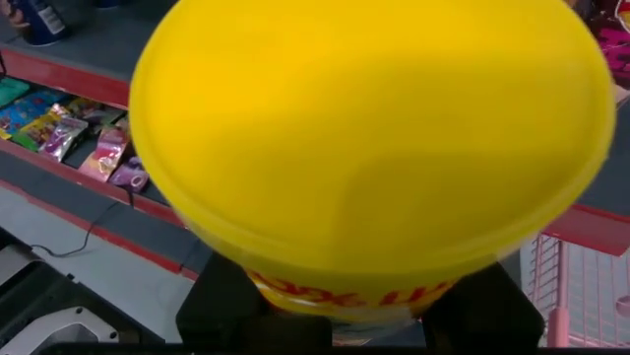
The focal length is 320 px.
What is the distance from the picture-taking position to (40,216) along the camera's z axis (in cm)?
142.7

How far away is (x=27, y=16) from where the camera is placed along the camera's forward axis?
0.495 m

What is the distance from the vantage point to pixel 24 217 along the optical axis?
1.432 metres

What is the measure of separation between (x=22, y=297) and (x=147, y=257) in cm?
91.6

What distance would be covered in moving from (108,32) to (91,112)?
24.43 inches

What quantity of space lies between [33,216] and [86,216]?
321mm

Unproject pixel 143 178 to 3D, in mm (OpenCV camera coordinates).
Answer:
(-454, 3, 871)

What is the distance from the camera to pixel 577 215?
29.7 centimetres

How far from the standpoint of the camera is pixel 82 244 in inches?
52.79

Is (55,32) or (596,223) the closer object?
(596,223)

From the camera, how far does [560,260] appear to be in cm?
47.7

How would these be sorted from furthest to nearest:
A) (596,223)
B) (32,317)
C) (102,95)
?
(102,95), (32,317), (596,223)

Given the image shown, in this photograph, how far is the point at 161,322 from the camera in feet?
3.765

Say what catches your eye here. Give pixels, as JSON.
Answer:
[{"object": "yellow lid", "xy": [374, 128]}]

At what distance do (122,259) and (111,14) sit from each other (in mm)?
1007

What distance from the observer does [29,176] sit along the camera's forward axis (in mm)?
1453

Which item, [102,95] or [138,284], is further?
[138,284]

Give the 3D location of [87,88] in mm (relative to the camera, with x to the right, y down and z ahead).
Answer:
(-338, -134, 486)
